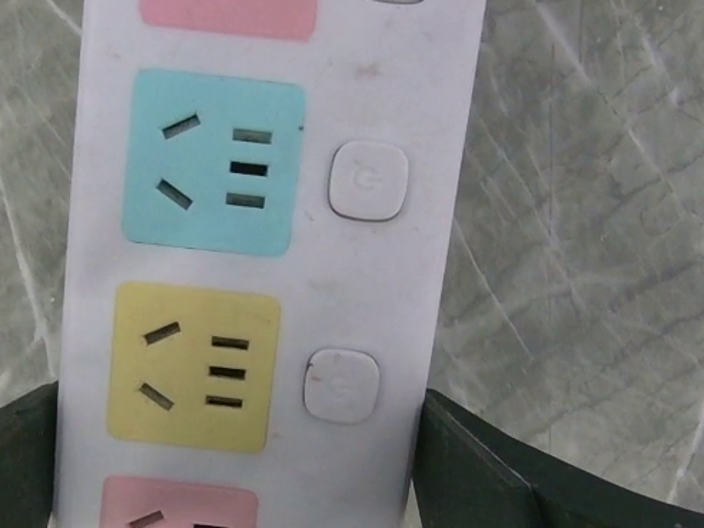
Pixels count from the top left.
**Question:** How far forward along the approach axis does the white power strip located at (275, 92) sit relative to the gripper's fingertips, in centimetres? Spell it out.
**Answer:** Three centimetres

